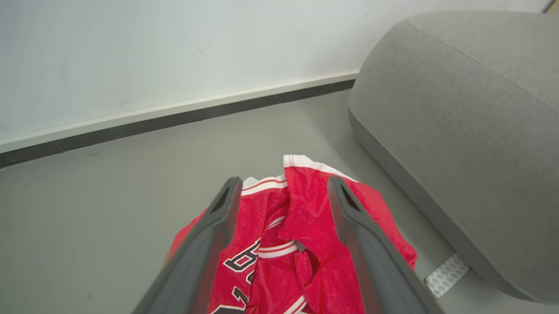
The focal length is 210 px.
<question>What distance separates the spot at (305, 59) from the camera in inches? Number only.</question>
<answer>25.2</answer>
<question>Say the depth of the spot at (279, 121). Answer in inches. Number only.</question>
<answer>26.5</answer>
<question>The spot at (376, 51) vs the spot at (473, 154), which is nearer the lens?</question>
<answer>spot at (473, 154)</answer>
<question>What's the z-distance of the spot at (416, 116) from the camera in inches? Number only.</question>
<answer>15.7</answer>
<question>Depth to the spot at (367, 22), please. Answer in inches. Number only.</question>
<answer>24.9</answer>
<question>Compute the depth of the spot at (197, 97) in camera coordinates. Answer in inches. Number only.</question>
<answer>22.9</answer>
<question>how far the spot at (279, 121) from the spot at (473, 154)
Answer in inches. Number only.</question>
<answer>18.9</answer>
